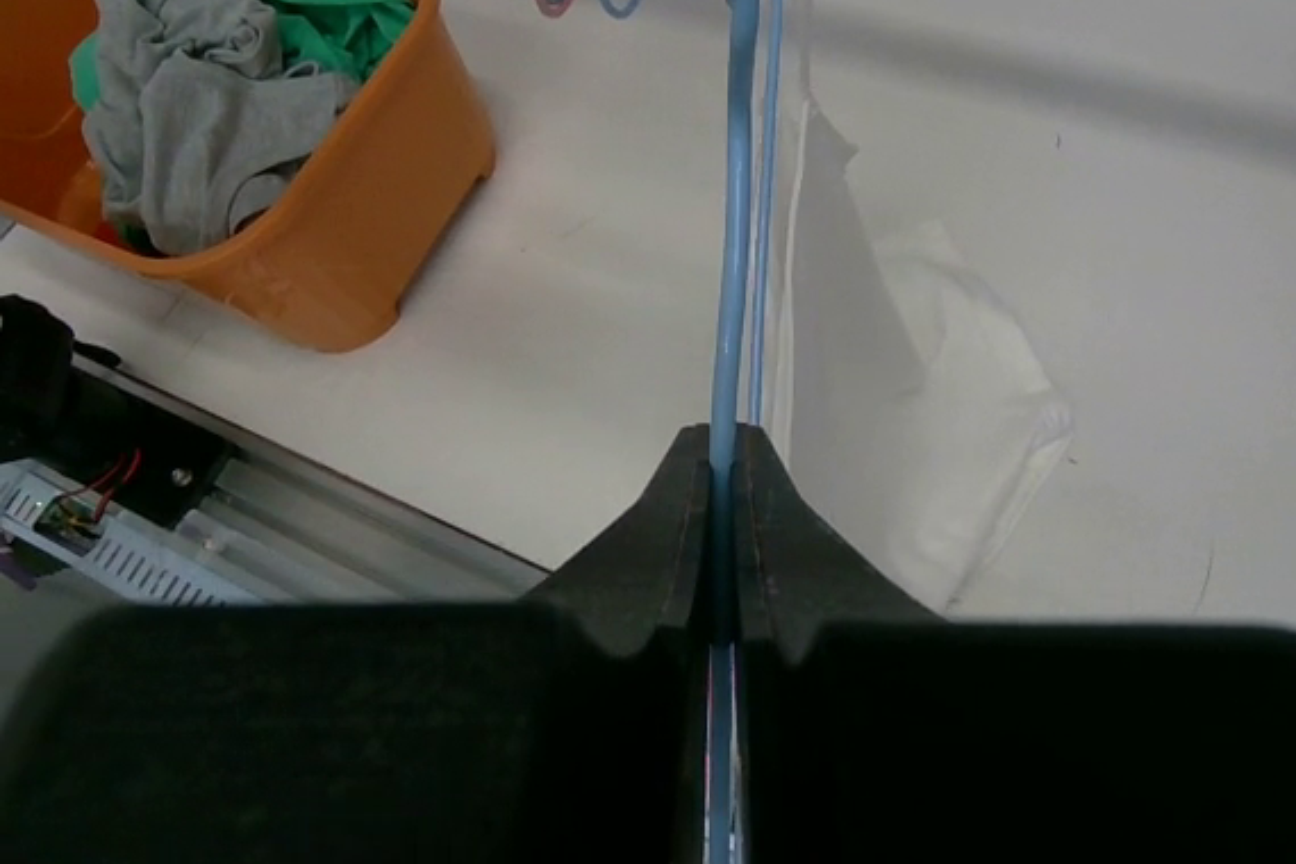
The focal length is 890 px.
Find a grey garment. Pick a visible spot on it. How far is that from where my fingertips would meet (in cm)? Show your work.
Where the fingertips would meet: pixel (721, 441), depth ≈ 14.9 cm
Grey garment: pixel (198, 126), depth ≈ 56.0 cm
Ahead = object depth - fingertip depth = 56.0 - 14.9 = 41.1 cm
Right of the fingertips ≈ -33.7 cm
Down from the fingertips ≈ -15.2 cm
Straight-line distance = √(ahead² + right² + down²) = √(41.1² + (-33.7)² + (-15.2)²) = 55.3 cm
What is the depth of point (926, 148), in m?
0.657
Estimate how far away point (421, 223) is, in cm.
63.9
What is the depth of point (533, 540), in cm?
56.8
